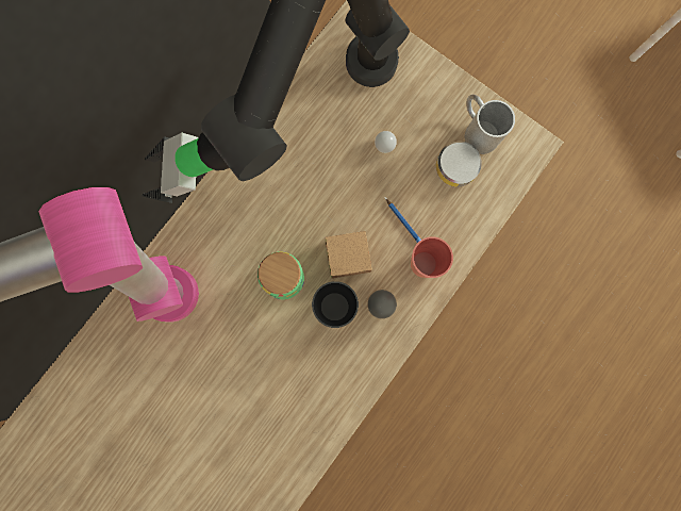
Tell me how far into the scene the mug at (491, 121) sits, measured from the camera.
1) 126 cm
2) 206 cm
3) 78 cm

1)

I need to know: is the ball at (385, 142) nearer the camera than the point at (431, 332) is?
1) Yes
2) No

1)

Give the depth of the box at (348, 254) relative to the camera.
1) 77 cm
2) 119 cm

2)

